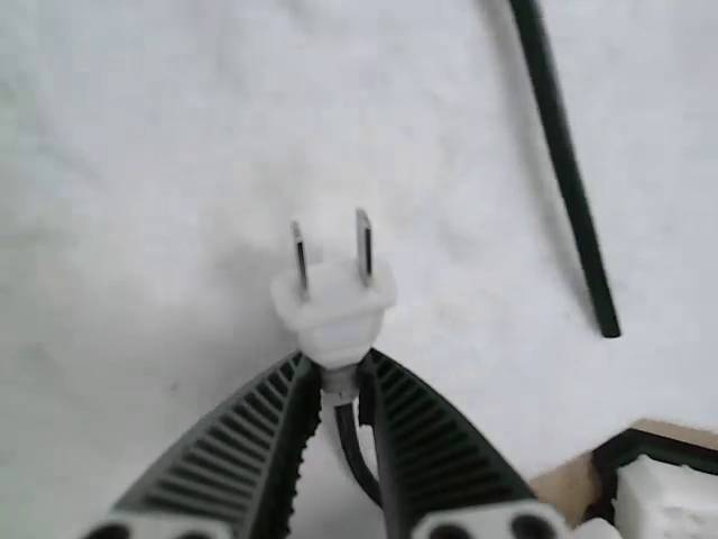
depth of point (622, 71)
=> 10.8 cm.
depth of point (340, 67)
=> 10.3 cm.
depth of point (647, 442)
=> 14.9 cm.
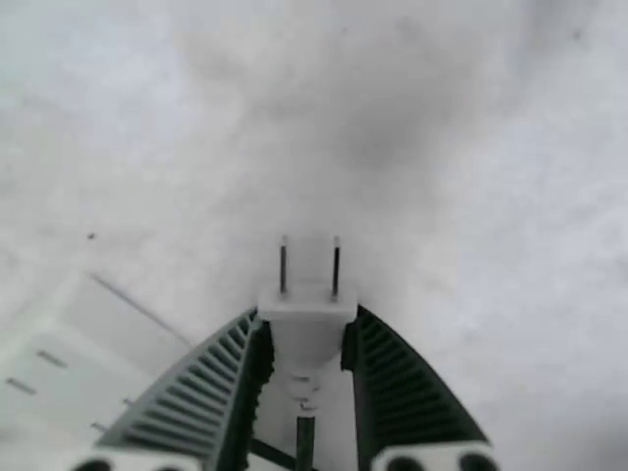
depth of point (240, 374)
=> 9.4 cm.
depth of point (235, 406)
=> 8.7 cm.
depth of point (234, 417)
=> 8.5 cm.
